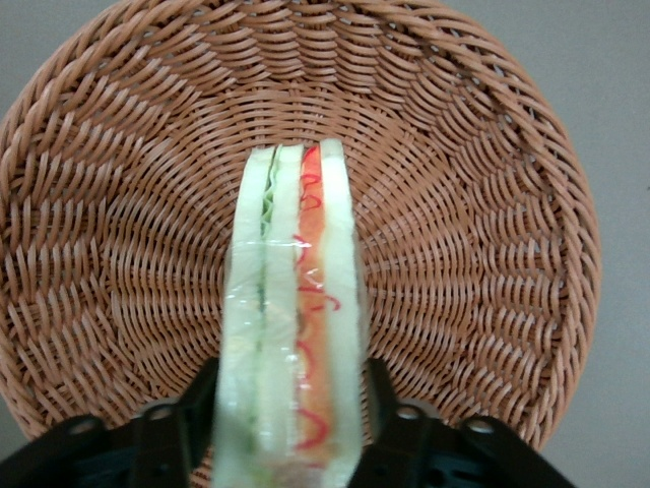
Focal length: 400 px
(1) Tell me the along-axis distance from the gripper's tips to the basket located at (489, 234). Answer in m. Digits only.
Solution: 0.060
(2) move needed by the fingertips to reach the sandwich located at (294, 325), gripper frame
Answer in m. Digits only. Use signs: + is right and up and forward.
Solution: 0.000, 0.028, -0.017
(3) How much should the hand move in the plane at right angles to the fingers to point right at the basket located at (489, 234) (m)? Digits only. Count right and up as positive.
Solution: 0.101, 0.051
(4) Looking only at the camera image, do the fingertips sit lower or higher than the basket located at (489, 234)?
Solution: lower
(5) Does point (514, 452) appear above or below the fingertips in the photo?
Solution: below
